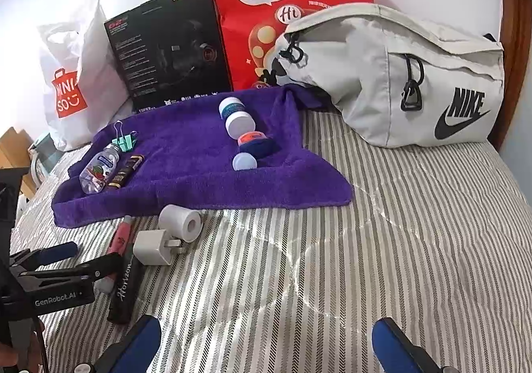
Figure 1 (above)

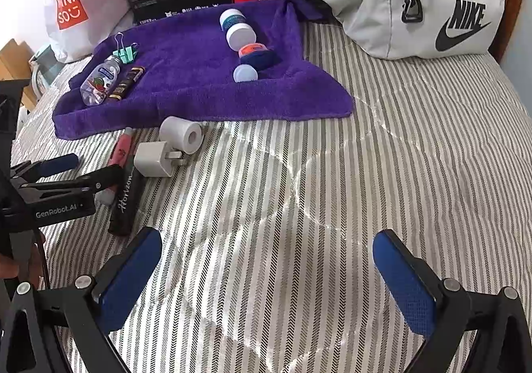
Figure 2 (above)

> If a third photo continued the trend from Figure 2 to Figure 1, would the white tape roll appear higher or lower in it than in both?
lower
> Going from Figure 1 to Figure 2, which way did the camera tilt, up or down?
down
